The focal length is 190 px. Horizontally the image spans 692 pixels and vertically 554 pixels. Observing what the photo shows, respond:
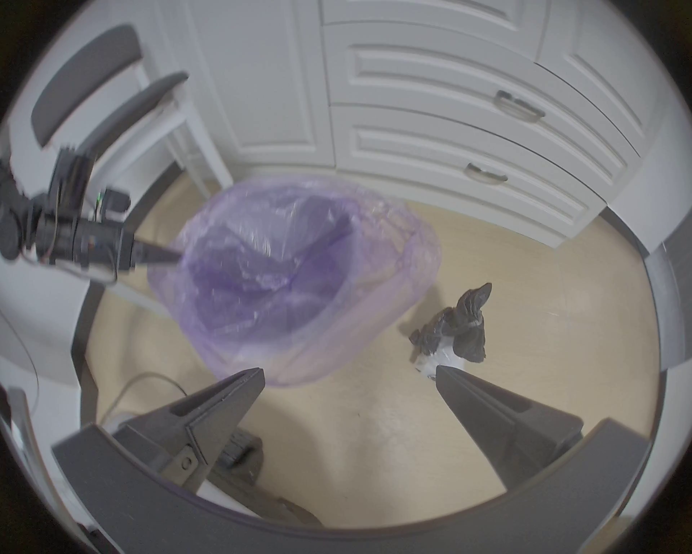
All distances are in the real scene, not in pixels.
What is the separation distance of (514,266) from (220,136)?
1.012m

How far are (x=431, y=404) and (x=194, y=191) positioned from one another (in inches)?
44.91

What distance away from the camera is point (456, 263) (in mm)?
441

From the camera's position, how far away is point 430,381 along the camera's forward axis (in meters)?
0.330

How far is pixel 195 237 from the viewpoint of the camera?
21.2 centimetres

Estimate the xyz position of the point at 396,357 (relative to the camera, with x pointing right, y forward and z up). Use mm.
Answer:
(104, 357, -163)

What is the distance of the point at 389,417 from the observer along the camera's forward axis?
0.305 metres

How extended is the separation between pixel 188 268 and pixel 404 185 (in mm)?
537

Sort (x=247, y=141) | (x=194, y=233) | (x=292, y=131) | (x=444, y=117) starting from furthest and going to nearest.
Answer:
(x=247, y=141) → (x=292, y=131) → (x=444, y=117) → (x=194, y=233)

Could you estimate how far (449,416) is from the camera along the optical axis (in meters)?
0.293

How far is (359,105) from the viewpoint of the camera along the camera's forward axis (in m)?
0.322

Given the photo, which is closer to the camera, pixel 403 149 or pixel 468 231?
pixel 403 149

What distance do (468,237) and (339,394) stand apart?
1.702ft

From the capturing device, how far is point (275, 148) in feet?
1.591

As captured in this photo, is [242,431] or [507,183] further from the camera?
[507,183]

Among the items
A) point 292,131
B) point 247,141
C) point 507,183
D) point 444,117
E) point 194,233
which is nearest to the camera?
point 194,233

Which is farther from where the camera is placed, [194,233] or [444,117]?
[444,117]

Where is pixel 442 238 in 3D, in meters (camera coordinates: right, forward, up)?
(0.266, 0.474, 0.106)

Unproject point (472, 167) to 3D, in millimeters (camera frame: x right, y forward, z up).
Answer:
(306, 360, 264)

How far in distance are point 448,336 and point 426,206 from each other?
1.354 feet

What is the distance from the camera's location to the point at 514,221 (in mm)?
441

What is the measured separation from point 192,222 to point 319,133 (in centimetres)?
39.0

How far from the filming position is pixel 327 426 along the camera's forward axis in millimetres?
304
